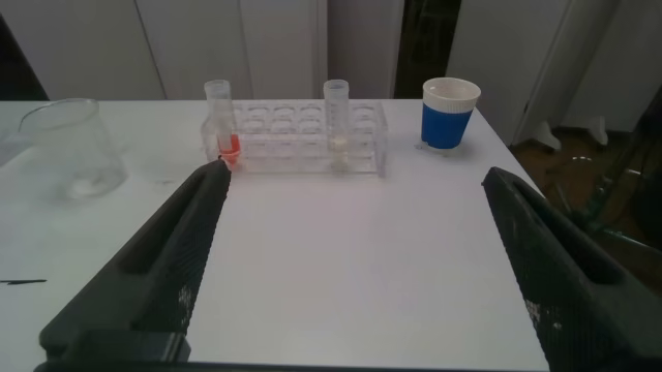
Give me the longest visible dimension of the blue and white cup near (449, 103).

10.5 cm, roughly.

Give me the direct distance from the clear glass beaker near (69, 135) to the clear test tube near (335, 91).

It's about 30.9 cm.

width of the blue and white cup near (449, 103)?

Best guess: 6.2 cm.

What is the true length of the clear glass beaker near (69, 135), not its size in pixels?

My estimate is 12.2 cm.

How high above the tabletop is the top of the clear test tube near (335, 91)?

It reaches 11.9 cm.

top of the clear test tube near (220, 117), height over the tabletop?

Its top is 11.9 cm up.

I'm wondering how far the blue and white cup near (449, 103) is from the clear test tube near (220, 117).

The distance is about 29.8 cm.

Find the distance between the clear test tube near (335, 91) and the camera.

Roughly 40.0 cm.

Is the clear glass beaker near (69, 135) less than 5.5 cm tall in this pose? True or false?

False.

